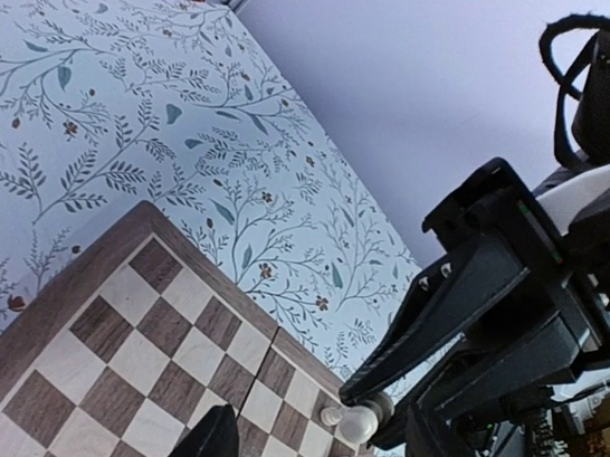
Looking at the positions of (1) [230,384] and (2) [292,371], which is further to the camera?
(2) [292,371]

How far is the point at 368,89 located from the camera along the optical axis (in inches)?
23.13

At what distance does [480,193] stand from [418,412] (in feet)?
0.291

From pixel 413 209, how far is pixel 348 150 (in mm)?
151

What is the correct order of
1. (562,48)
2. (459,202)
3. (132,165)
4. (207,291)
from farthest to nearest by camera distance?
(562,48) > (132,165) > (207,291) > (459,202)

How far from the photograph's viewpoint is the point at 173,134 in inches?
13.70

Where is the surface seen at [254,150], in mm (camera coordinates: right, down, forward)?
(-59, -90, 430)

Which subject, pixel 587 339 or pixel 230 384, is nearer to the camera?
pixel 587 339

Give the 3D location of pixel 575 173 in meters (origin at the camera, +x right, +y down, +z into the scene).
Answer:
(0.134, -0.028, 0.155)

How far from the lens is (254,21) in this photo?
0.626m

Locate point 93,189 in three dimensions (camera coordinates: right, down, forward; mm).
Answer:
(-160, -30, 258)

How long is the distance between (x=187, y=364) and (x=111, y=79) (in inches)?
10.61

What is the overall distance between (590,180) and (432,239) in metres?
0.534

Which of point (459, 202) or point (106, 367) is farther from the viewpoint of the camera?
point (106, 367)

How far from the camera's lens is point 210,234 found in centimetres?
32.7

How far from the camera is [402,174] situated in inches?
24.13

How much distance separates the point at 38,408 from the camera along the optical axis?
0.147 metres

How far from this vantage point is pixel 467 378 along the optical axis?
0.375 feet

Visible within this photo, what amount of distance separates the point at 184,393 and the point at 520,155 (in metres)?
0.561

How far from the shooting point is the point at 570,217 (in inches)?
4.69

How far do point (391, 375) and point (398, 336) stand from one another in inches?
1.25

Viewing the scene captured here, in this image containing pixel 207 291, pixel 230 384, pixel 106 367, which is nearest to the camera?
pixel 106 367

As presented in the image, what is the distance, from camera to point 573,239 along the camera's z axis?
0.093 m
